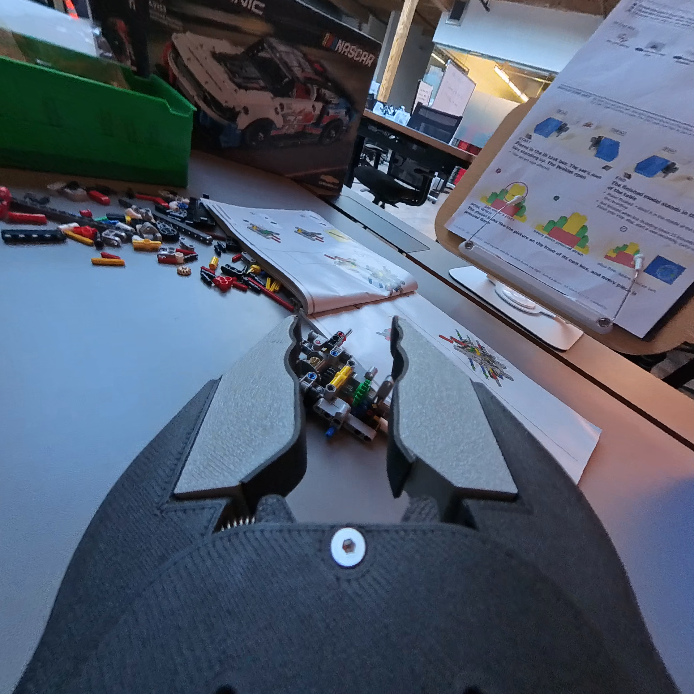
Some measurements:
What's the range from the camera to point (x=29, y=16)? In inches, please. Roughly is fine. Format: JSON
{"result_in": 15}
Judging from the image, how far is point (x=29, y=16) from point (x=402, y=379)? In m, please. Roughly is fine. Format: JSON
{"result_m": 0.69}
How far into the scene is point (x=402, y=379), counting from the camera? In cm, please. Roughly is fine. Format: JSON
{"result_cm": 9}
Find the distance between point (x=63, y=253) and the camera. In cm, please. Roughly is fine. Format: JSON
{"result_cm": 26}
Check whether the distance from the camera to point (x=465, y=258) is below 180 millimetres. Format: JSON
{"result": false}
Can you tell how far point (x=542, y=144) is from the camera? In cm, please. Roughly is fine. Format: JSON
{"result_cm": 40}
